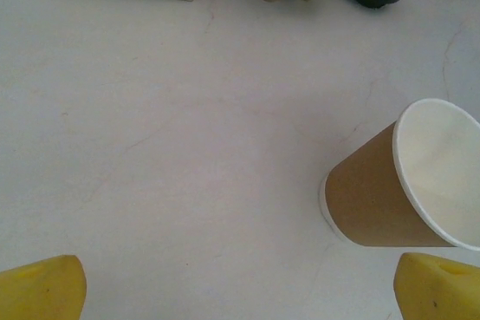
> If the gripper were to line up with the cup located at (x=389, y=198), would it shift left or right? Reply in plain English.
To grasp the cup located at (x=389, y=198), the jaws have to slide right.
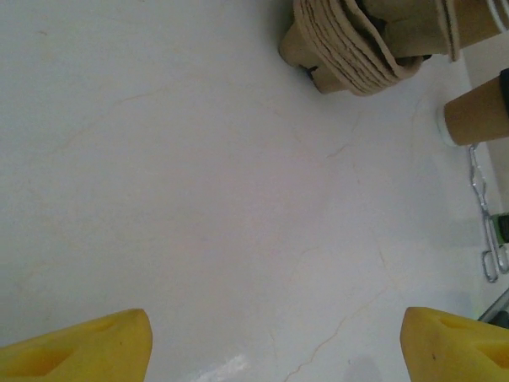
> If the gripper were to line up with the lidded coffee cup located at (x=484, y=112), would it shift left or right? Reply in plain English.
To grasp the lidded coffee cup located at (x=484, y=112), the jaws have to slide right.
